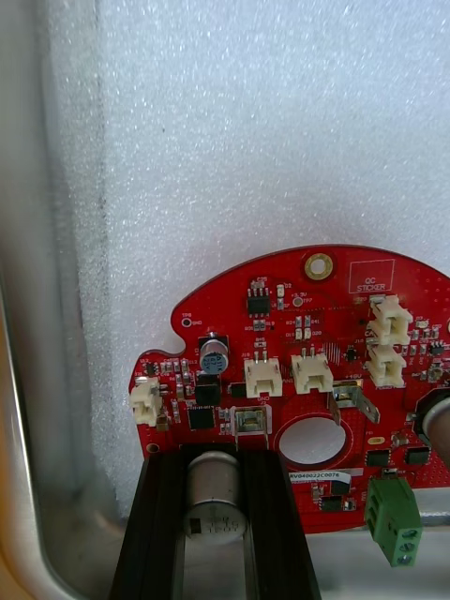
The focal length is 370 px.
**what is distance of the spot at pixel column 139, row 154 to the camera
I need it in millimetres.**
roughly 89 mm

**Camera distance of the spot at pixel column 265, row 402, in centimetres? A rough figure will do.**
roughly 10 cm

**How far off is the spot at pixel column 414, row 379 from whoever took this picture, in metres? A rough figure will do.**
roughly 0.09 m

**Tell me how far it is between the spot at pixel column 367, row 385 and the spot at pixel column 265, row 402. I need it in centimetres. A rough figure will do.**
roughly 3 cm

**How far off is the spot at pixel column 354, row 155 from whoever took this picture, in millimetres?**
roughly 93 mm

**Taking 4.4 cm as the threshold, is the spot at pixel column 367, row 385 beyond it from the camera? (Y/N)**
Y

